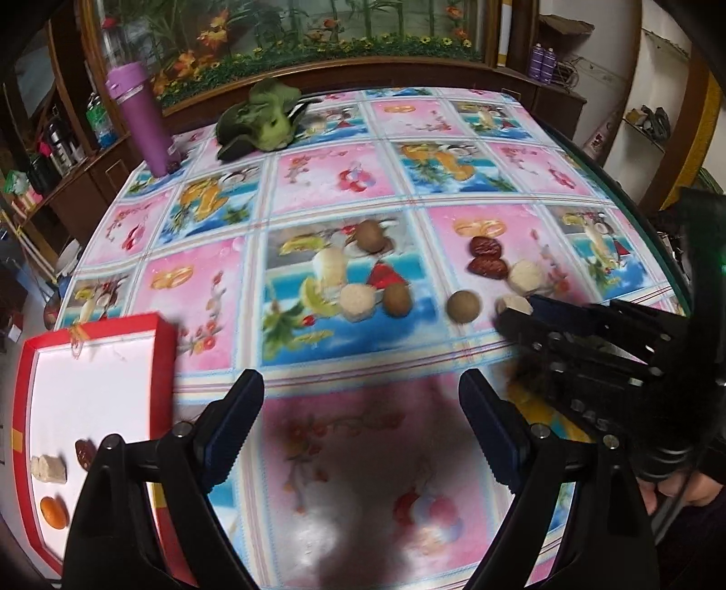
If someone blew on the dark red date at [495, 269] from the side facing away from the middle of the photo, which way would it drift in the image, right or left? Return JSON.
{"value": "left"}
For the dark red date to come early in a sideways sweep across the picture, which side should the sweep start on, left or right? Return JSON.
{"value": "right"}
